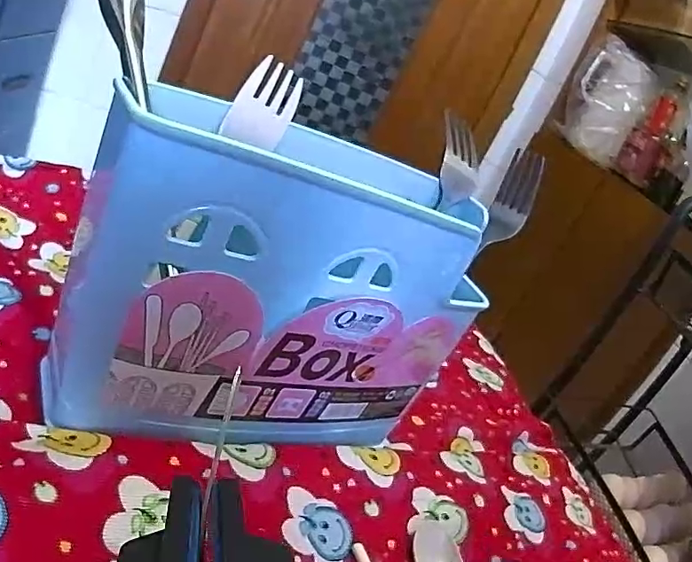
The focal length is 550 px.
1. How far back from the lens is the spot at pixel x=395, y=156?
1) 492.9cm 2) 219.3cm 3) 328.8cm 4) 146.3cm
4) 146.3cm
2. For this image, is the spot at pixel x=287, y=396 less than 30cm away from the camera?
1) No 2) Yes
2) Yes
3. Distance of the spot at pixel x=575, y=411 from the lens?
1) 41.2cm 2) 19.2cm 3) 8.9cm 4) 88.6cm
4) 88.6cm
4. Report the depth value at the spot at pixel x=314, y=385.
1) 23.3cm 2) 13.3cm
1) 23.3cm
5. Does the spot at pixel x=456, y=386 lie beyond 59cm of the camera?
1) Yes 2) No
2) No
